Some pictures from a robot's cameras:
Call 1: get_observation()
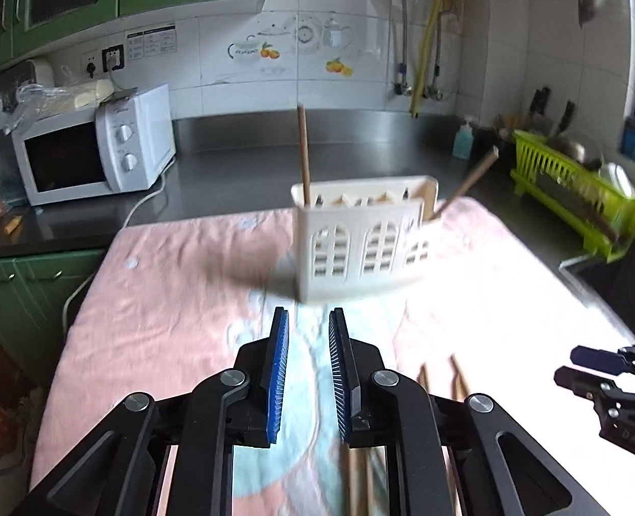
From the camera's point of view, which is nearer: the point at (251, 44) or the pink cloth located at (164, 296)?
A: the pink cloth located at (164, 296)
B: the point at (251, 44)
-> A
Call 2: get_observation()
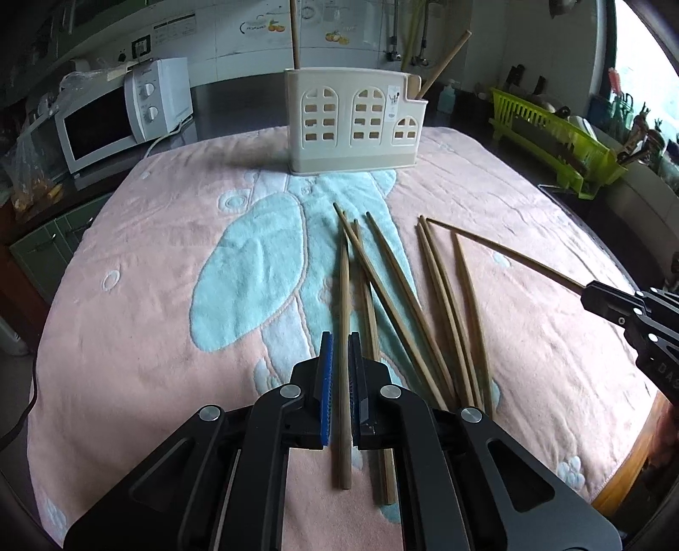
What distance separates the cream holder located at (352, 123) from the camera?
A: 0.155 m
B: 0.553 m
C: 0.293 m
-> C
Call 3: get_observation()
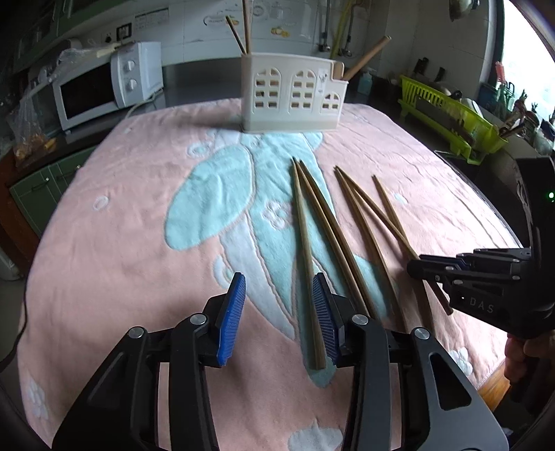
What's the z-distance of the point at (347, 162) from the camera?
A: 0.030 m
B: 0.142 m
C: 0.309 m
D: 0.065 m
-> C
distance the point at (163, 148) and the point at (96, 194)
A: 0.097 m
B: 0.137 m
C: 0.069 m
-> B
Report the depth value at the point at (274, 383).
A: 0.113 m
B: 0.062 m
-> A
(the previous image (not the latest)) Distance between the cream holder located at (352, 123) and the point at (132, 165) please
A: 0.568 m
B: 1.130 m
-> A
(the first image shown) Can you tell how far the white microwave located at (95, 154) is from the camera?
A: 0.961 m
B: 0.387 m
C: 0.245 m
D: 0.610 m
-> D
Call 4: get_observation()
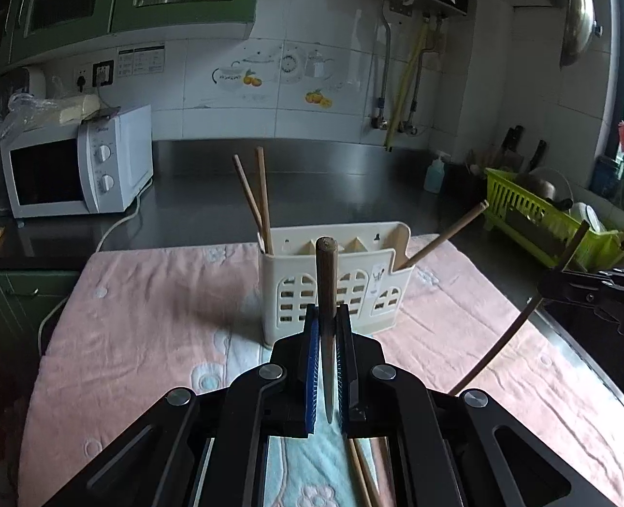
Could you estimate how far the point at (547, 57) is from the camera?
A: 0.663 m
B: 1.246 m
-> A
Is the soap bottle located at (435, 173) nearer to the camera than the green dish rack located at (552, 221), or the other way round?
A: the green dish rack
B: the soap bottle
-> A
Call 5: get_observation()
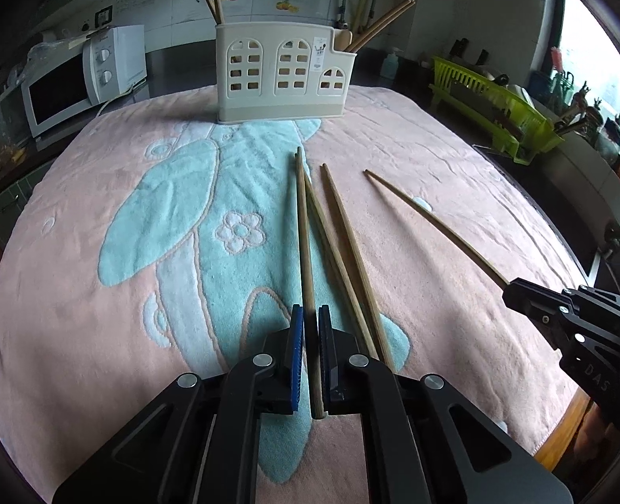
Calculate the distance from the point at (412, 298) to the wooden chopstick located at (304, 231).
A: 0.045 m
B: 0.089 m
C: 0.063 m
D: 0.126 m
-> B
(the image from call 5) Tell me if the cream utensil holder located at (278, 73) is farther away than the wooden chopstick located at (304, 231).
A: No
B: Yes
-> B
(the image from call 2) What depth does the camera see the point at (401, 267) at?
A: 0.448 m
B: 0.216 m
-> B
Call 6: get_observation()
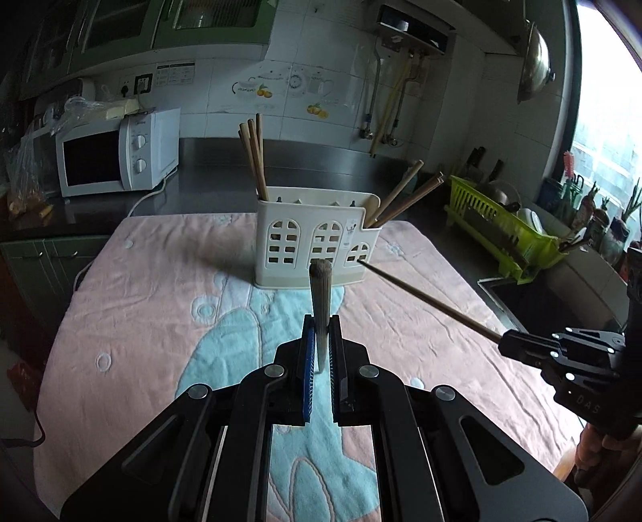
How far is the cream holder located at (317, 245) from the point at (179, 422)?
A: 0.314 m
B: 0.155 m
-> A
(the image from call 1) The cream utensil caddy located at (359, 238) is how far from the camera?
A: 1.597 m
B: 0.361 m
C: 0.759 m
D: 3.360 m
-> B
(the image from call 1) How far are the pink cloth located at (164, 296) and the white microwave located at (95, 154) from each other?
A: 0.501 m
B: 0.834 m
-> A
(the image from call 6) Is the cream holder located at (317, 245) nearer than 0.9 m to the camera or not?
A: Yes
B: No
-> A
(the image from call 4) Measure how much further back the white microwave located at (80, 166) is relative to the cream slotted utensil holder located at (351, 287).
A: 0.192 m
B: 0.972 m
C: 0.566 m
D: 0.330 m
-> A
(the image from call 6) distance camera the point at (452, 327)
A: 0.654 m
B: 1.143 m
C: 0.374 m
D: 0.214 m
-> C
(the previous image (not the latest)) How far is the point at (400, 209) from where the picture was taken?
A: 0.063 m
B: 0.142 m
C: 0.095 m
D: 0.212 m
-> D
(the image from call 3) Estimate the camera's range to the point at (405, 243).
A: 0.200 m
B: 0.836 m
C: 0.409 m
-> A
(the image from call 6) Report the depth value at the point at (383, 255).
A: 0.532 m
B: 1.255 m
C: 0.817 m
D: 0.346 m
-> A
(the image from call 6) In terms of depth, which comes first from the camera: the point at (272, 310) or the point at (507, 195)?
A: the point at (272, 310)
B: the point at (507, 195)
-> A
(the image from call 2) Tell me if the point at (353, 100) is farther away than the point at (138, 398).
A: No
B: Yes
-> B
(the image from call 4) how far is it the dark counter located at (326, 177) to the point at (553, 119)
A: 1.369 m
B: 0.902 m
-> B
